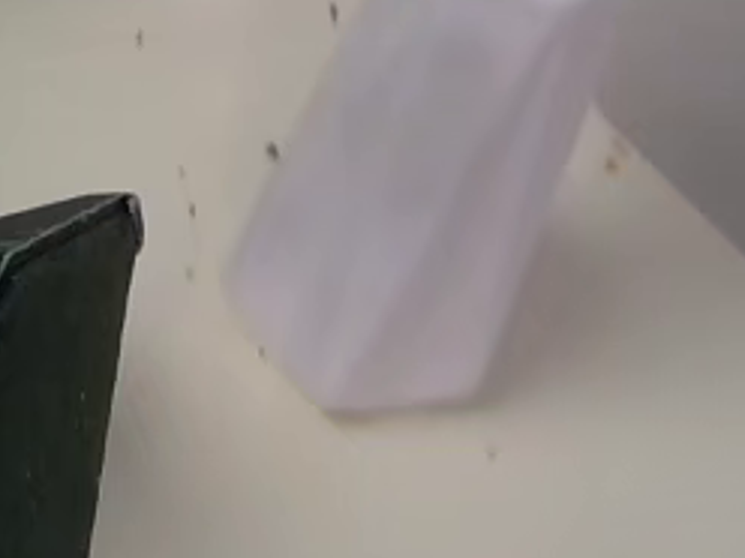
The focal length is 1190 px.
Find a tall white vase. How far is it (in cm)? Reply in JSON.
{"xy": [389, 244], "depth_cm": 27.5}
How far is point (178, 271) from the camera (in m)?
0.332
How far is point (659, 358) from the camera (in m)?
0.358
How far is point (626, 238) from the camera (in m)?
0.384
